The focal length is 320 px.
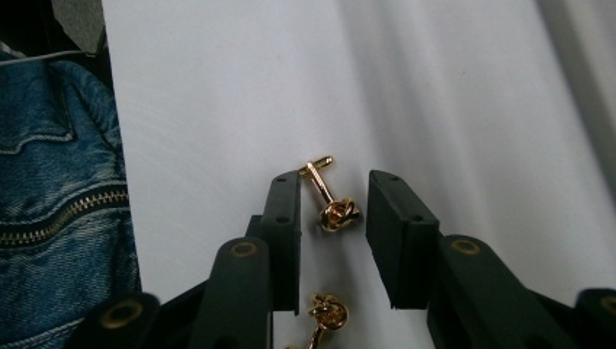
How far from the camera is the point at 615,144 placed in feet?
0.36

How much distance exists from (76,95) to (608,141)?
280 mm

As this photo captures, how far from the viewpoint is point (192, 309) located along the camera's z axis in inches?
2.43

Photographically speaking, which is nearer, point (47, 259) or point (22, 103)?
point (47, 259)

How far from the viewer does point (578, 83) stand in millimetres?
115

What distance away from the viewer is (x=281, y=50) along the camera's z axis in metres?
0.12

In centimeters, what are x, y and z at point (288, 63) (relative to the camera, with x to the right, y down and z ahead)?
(-0.7, -4.3, 12.1)

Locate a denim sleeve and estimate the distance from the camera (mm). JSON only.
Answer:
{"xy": [57, 181], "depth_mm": 153}

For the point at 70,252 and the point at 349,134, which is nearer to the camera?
the point at 349,134

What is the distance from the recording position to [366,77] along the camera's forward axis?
0.12m

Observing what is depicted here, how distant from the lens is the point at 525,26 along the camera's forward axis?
0.389ft

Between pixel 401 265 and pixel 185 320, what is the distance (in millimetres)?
46

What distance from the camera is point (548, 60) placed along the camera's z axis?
117 mm

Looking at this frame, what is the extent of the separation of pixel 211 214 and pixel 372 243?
0.06m

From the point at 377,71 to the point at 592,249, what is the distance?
0.10m

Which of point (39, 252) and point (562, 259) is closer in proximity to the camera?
point (562, 259)

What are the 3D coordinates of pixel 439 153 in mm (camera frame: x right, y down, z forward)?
(48, -8, 114)

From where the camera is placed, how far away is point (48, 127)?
173mm
